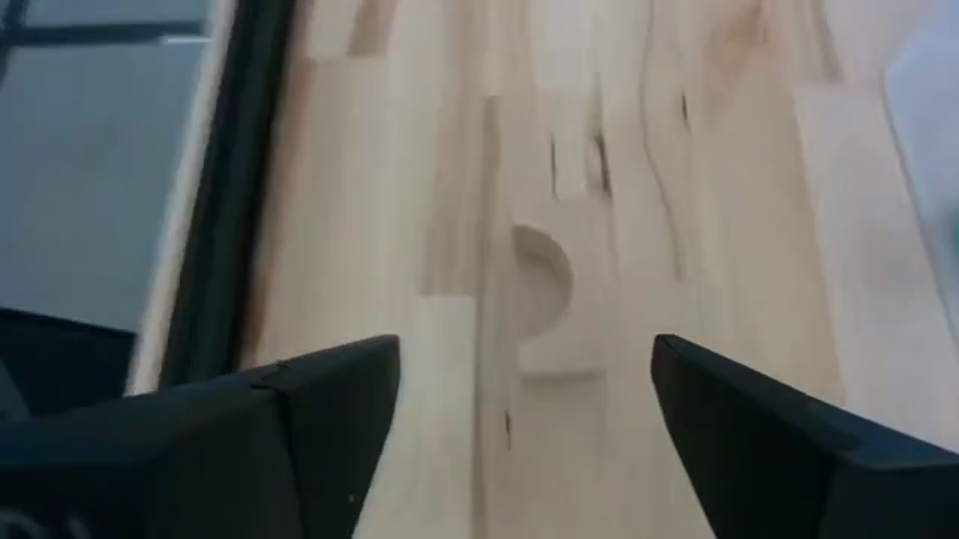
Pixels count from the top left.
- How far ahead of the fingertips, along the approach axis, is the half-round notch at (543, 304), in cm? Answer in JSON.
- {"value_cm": 7.8}
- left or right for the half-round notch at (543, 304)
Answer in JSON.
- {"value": "right"}
